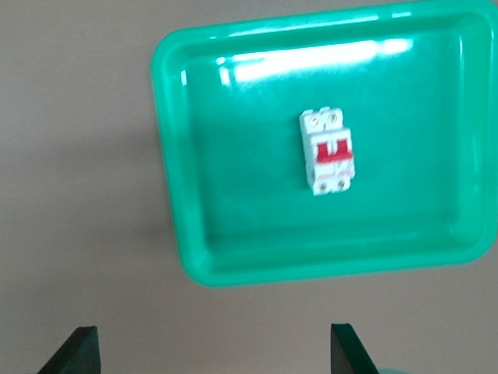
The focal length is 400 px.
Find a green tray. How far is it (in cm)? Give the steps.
Pixel: (180, 198)
Opposite edges: (323, 13), (355, 274)
Apparent span = √((355 - 323)² + (274 - 13)²) = 263 px
Physical span ≈ 26.4 cm
Depth = focal length × physical span / apparent span = 400 × 26.4 / 263 = 40.2 cm
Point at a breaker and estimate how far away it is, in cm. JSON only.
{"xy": [327, 151], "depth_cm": 35.2}
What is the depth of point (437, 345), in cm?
47.0
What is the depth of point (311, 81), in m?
0.402
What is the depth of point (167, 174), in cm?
40.1
